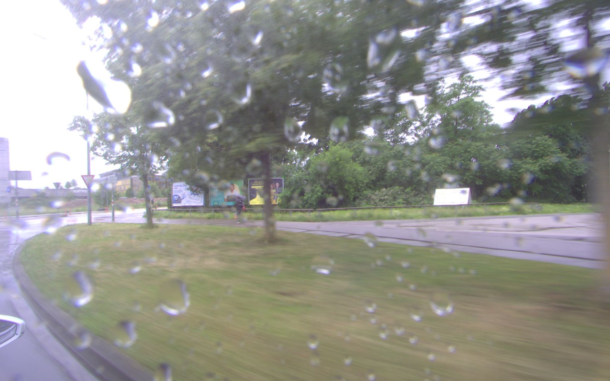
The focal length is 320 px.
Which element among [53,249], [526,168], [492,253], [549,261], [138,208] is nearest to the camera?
[549,261]

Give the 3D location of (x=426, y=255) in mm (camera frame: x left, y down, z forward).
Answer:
(-3220, 1654, 8385)

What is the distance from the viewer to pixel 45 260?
23.9ft

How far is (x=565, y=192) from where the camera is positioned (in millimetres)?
34964

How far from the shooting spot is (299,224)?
17.6 meters

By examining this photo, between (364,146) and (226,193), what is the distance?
1646 centimetres

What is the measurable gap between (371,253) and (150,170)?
12.2 metres

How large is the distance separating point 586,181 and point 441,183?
61.0ft

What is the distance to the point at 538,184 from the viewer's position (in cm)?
3521

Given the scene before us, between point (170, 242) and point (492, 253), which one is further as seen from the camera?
point (170, 242)

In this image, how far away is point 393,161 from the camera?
33.6 metres

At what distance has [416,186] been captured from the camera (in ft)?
112

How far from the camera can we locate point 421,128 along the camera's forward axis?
146 ft

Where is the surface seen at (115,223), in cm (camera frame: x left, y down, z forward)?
(1243, 209, 2111)

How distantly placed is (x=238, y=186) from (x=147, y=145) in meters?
17.3

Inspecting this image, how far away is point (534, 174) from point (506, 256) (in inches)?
1279

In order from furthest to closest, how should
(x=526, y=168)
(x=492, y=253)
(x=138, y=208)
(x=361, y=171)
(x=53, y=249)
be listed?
1. (x=138, y=208)
2. (x=526, y=168)
3. (x=361, y=171)
4. (x=53, y=249)
5. (x=492, y=253)

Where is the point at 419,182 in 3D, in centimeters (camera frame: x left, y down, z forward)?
(-1240, -87, 3461)

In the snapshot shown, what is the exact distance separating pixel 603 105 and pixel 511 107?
3.84 ft

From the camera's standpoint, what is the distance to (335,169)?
97.5 feet

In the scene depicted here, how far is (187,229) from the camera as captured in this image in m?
16.0

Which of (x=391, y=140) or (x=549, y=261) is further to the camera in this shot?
(x=391, y=140)

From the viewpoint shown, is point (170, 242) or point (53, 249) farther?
point (170, 242)
